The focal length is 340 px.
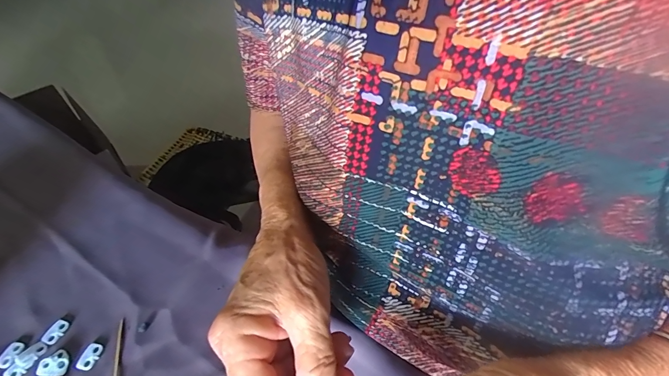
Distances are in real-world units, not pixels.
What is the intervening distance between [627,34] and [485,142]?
0.058 meters

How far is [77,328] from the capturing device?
27.4 centimetres

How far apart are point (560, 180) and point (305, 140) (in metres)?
0.155

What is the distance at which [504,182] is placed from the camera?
15.1 cm

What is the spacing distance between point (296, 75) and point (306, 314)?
0.507 ft

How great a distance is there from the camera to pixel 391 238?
21.0 cm

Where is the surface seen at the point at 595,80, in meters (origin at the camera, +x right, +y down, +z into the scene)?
(0.096, -0.040, 0.124)

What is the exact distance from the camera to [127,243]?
1.050ft

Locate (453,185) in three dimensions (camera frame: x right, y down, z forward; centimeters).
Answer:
(6.1, -0.1, 17.3)

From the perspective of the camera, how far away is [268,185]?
25.2cm

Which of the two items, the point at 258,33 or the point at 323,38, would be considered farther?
the point at 258,33

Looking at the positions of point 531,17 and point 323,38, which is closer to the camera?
point 531,17

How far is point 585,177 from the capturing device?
14.3 cm

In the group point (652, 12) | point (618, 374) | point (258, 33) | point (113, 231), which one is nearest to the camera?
point (652, 12)

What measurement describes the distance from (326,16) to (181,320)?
254mm

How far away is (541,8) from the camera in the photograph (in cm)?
11.8

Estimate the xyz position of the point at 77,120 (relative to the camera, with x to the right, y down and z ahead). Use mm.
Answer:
(-681, -180, 888)

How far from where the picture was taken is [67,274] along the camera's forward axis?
0.979 feet

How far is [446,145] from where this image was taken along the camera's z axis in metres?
0.166

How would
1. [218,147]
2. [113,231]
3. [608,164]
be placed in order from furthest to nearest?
[218,147] > [113,231] > [608,164]

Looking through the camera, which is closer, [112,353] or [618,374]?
[618,374]

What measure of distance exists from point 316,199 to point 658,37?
0.580 ft

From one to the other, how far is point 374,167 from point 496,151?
0.213 feet
